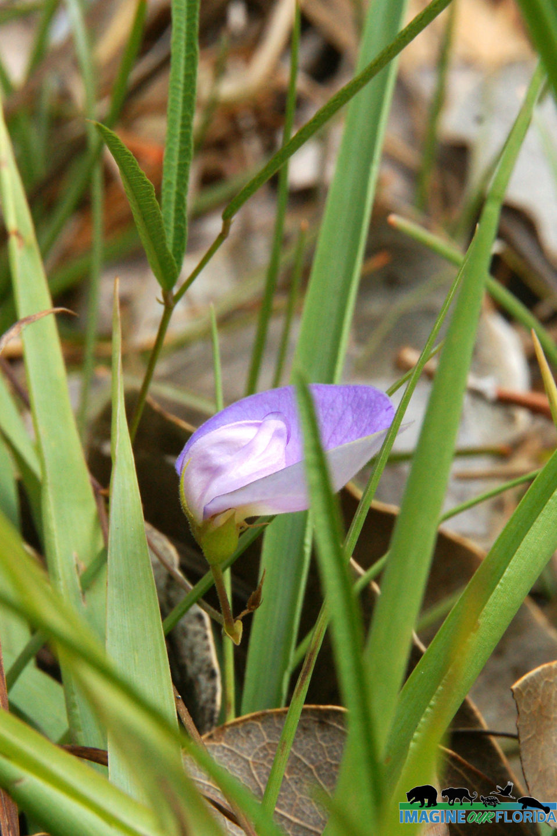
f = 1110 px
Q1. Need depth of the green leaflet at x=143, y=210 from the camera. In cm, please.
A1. 16.6cm

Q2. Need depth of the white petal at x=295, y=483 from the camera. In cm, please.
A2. 15.3cm

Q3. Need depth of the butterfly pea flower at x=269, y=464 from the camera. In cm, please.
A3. 16.3cm

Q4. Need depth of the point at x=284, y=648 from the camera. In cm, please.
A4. 18.7cm

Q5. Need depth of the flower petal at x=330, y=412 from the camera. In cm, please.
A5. 16.0cm

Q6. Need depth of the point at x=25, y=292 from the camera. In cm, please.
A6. 20.6cm

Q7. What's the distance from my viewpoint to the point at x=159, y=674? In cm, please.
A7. 15.3cm

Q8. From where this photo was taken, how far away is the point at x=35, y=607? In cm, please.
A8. 11.6cm

